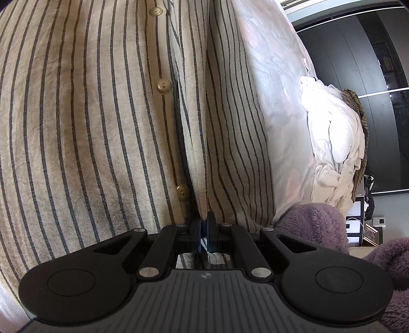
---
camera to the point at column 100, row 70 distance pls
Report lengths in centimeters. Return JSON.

{"value_cm": 11.7}

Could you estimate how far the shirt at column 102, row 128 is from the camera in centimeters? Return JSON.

{"value_cm": 11.4}

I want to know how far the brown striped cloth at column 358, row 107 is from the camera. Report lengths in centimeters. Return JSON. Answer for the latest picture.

{"value_cm": 49.3}

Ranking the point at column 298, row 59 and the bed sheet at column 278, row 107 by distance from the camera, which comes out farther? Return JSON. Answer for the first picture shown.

{"value": "point at column 298, row 59"}

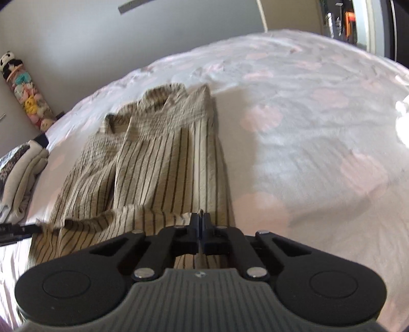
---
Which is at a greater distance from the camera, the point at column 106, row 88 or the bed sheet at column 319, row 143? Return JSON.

{"value": "point at column 106, row 88"}

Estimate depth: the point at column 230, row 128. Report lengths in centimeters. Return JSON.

{"value_cm": 29.7}

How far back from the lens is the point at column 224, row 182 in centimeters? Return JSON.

{"value_cm": 22.0}

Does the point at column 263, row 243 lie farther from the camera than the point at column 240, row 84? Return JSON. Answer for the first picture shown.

{"value": false}

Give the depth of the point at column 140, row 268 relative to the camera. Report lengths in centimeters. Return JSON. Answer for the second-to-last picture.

{"value_cm": 6.0}

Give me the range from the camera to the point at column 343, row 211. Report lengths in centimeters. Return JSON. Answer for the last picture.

{"value_cm": 15.3}

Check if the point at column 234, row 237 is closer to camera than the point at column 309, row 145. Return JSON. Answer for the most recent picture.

{"value": true}

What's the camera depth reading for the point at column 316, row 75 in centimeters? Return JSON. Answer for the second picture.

{"value_cm": 34.1}

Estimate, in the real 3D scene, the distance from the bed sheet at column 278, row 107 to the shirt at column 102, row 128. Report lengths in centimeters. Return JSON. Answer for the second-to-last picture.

{"value_cm": 31.9}

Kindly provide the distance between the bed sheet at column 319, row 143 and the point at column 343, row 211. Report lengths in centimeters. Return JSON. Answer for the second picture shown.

{"value_cm": 10.4}

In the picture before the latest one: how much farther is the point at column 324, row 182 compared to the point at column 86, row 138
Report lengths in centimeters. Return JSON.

{"value_cm": 35.1}

